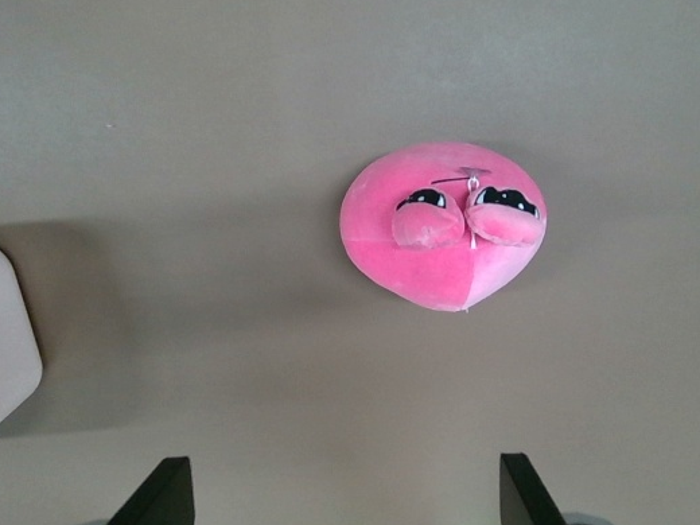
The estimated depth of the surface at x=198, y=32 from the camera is 20.5 in.
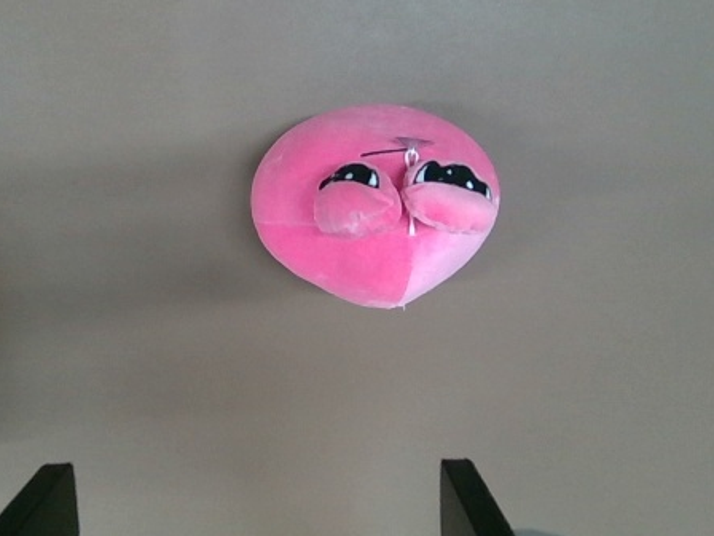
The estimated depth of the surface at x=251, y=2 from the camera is 19.3 in.
